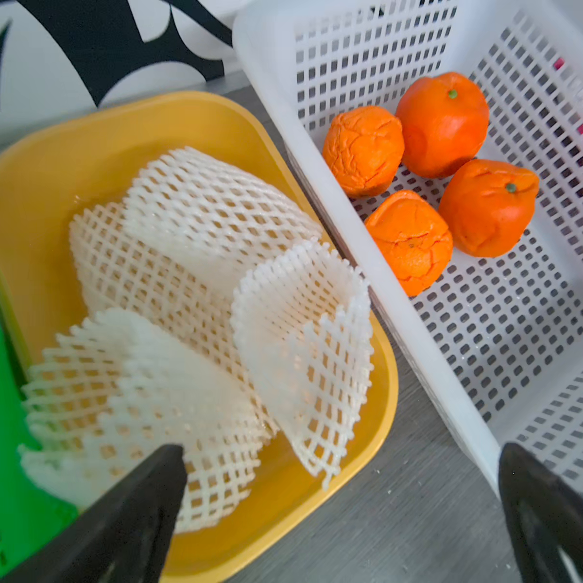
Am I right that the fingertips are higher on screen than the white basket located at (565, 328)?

no

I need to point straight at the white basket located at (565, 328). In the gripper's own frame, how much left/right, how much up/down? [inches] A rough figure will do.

right 8 in, down 3 in

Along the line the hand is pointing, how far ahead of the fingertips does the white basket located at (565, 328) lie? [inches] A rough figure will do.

~7 in

